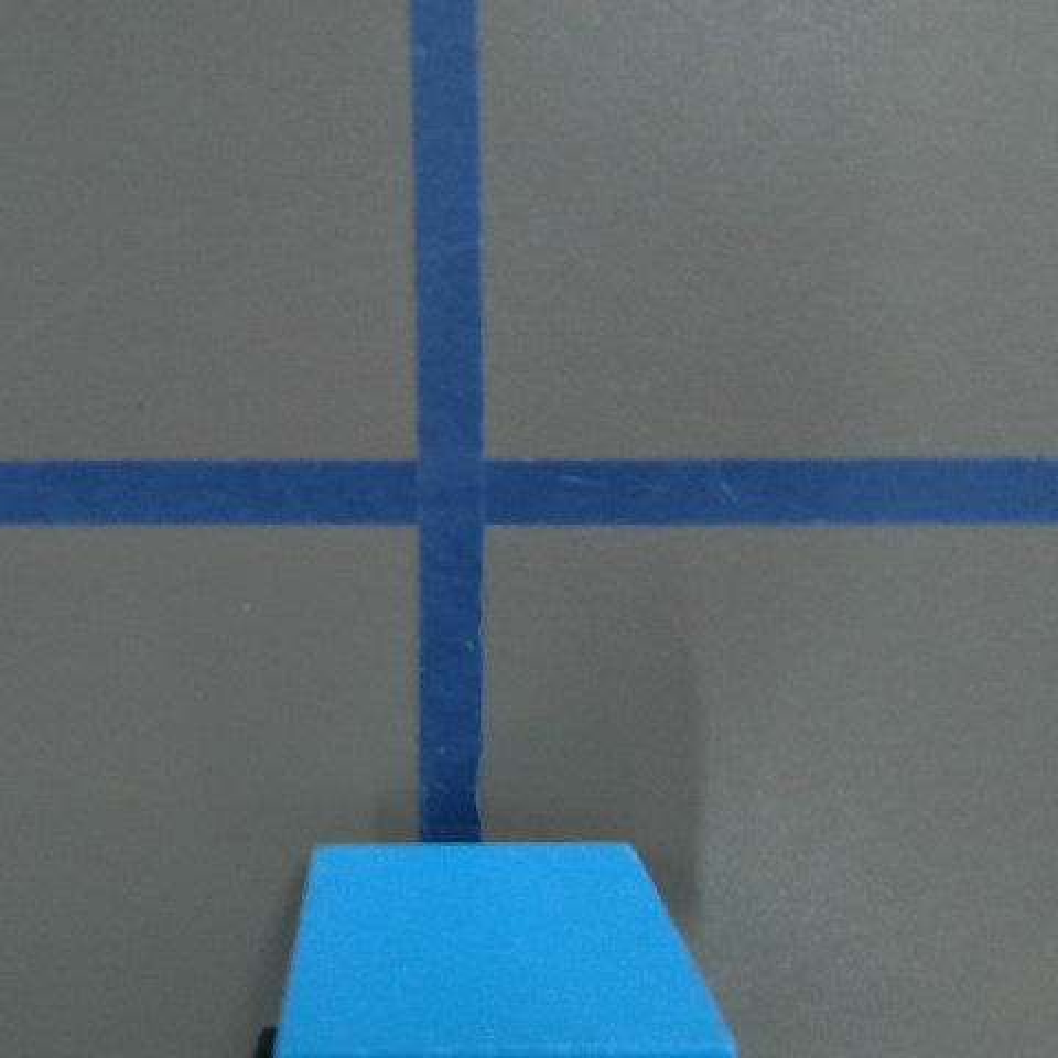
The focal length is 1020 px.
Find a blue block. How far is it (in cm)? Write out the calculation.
Pixel: (435, 948)
Edge pixels: (296, 951), (686, 951)
Size in the image = 686 - 296 = 390 px
Actual size ≈ 4.7 cm
Depth = focal length * actual size / size in the image = 1020 * 4.7 / 390 = 12.3 cm
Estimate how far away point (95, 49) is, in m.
0.155
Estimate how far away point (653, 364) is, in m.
0.155
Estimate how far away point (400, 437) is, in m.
0.157
